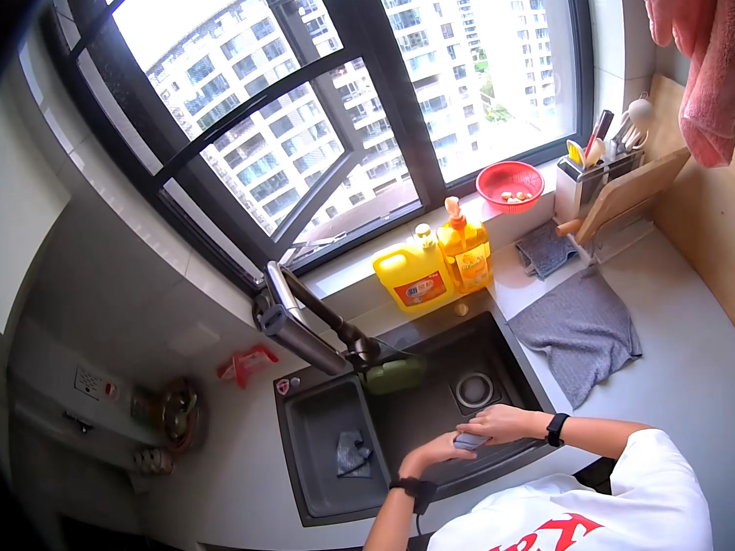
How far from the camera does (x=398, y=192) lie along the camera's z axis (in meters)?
0.978

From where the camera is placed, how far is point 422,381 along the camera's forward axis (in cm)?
78.0

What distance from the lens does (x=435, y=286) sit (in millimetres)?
684

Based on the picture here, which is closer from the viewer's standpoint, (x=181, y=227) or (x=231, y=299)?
(x=181, y=227)

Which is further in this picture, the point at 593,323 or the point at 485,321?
the point at 485,321

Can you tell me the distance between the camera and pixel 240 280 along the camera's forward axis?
783mm

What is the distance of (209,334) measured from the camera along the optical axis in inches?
30.18

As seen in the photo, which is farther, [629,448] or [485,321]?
[485,321]

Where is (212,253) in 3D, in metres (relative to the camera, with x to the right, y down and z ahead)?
(-0.408, -0.056, 0.713)

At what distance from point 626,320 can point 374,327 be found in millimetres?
630

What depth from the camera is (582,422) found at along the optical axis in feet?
1.107

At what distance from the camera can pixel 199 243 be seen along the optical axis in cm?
67.8

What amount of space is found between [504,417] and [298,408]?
577 mm

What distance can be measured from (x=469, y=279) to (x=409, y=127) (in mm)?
374

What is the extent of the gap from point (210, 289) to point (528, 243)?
0.822 metres

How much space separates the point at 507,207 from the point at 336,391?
2.109 ft

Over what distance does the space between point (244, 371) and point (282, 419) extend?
20.1 centimetres

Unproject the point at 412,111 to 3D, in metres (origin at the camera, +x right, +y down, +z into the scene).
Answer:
(0.079, -0.332, 0.544)

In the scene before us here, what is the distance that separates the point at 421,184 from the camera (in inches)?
27.03

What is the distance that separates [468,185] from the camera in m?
0.720

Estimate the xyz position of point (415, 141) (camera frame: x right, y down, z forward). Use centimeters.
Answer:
(9.4, -28.5, 59.3)
